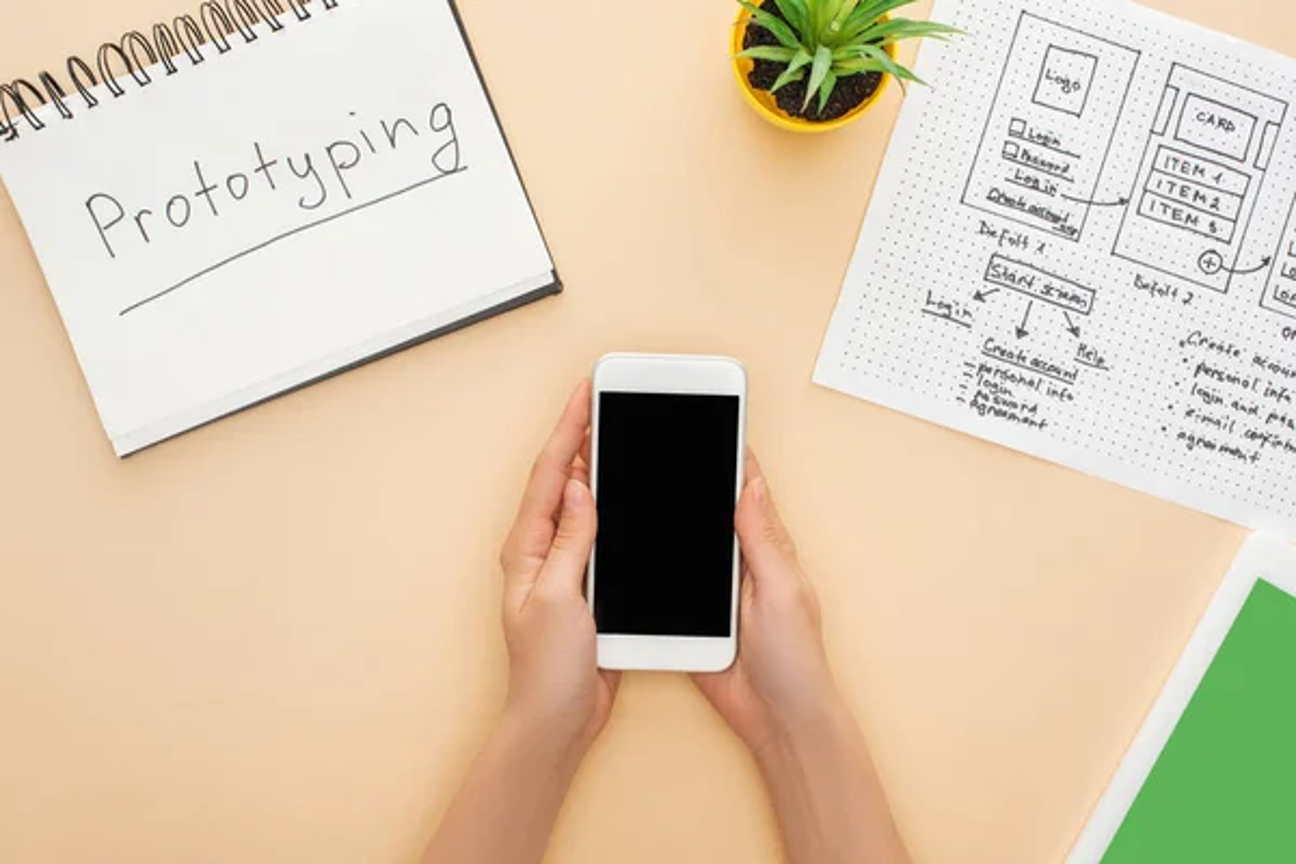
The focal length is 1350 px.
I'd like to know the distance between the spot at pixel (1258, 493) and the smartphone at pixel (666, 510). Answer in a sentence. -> The distance is about 26.3 cm.
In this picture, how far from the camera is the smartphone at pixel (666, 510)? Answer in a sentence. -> Its depth is about 59.4 cm.
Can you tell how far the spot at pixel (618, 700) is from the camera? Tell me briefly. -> 60.4 cm, roughly.
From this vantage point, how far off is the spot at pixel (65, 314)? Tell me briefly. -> Looks like 59.1 cm.
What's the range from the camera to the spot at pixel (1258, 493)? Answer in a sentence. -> Its depth is about 59.9 cm.
